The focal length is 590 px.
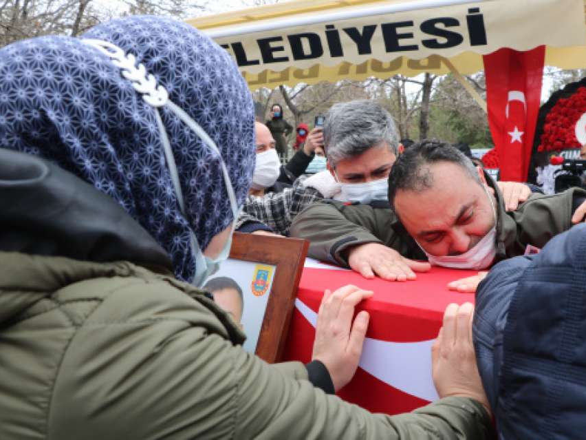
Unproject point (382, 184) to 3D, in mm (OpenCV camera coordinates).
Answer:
(451, -179, 2916)

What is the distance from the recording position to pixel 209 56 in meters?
1.25

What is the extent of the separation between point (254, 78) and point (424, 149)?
5796 mm

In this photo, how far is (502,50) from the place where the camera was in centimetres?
615

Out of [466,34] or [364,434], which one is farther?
[466,34]

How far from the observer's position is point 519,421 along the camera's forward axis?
3.25 ft

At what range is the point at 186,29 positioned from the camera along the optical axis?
128 cm

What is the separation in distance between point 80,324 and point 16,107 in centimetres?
43

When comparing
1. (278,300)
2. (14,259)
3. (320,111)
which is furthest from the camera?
(320,111)

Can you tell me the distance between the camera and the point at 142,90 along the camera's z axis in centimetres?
111

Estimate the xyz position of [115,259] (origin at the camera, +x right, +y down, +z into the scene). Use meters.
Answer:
(-0.28, 0.06, 0.95)

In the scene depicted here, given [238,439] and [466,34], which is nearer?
[238,439]

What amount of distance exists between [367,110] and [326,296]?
153 cm

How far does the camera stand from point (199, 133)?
1.20 metres

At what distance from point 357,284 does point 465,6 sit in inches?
158

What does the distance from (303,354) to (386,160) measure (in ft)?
4.59

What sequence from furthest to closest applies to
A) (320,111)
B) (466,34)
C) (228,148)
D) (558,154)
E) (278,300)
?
(320,111), (558,154), (466,34), (278,300), (228,148)

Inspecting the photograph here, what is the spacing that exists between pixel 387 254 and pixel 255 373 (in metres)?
1.20

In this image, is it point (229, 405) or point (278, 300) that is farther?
point (278, 300)

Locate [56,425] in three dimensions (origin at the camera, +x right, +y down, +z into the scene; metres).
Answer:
(-0.33, 0.29, 0.83)

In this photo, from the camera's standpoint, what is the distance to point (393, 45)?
550 cm

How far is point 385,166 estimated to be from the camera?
116 inches

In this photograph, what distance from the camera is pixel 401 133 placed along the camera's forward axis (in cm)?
2284
